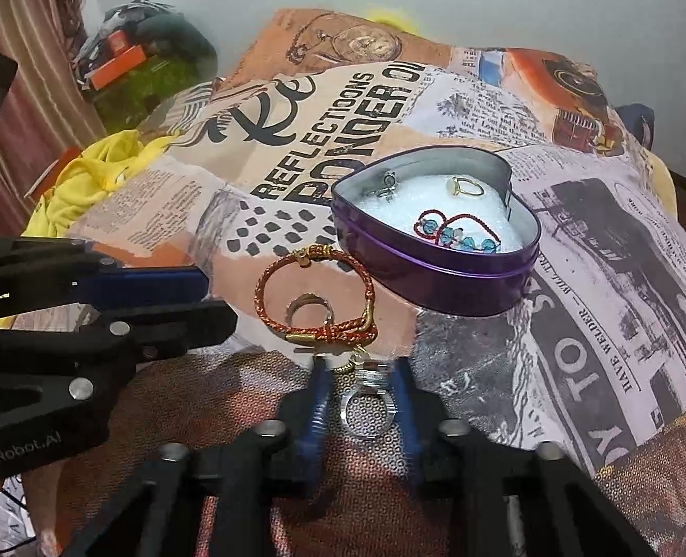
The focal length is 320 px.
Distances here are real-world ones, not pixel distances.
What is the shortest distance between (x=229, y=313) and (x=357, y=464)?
2.85 inches

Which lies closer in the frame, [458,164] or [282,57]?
[458,164]

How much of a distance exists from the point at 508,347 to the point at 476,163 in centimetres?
11.0

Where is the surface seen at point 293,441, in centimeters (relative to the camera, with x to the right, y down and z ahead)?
(-1.3, 4.2, 7.3)

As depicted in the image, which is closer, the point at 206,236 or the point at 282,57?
the point at 206,236

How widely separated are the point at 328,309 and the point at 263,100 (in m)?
0.26

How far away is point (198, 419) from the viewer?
0.368 ft

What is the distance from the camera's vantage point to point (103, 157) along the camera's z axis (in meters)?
0.47

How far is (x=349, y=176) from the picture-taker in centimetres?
16.1

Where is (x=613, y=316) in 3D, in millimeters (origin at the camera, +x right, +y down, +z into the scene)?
(128, 17, 111)

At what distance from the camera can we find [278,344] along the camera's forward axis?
0.14 meters

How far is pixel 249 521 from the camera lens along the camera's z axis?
0.05m

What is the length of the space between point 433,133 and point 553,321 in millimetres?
186

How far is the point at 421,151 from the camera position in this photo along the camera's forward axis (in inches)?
6.83

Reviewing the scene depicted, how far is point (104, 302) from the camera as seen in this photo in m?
0.10

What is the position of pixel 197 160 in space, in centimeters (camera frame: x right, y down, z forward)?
(-11.8, -9.7, 22.9)

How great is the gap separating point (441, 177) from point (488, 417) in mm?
131

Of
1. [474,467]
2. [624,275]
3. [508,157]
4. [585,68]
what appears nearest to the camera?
[474,467]

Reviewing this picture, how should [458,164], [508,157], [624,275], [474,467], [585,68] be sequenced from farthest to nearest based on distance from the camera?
[585,68] → [508,157] → [458,164] → [624,275] → [474,467]

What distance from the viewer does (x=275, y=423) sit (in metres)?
0.08

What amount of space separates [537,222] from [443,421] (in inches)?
3.56

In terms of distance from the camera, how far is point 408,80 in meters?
0.29

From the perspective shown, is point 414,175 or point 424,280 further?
point 414,175
